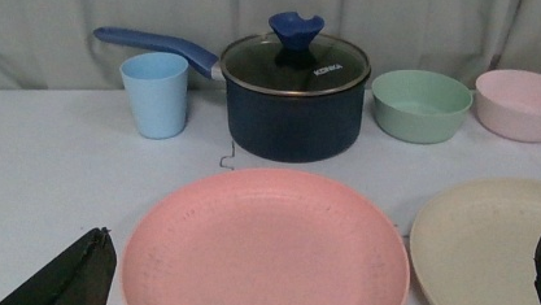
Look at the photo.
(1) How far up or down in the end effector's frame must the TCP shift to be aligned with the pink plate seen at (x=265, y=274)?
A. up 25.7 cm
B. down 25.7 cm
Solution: B. down 25.7 cm
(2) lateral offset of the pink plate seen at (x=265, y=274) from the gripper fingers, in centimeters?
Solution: left 1.0 cm
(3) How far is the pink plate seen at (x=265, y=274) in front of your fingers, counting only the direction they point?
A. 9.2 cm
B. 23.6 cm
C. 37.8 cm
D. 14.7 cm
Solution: B. 23.6 cm
